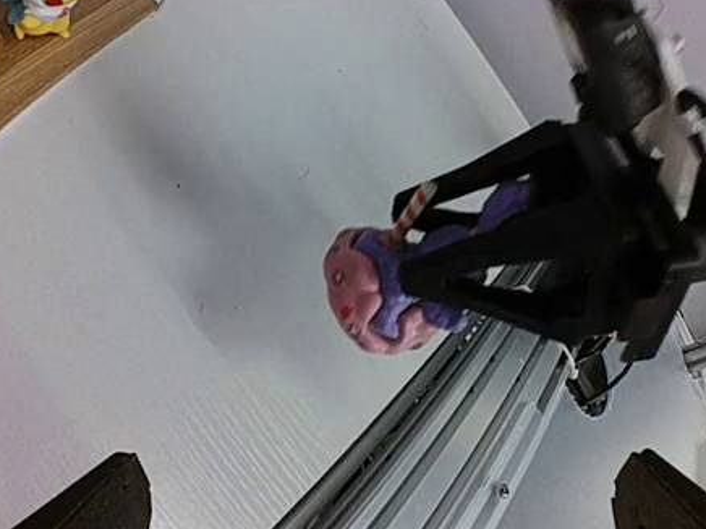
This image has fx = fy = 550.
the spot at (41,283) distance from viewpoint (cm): 22.4
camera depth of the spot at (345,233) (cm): 24.2
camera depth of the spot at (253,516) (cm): 25.1
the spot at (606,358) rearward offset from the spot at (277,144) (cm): 15.9
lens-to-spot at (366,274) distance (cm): 22.9
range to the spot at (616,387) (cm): 50.6
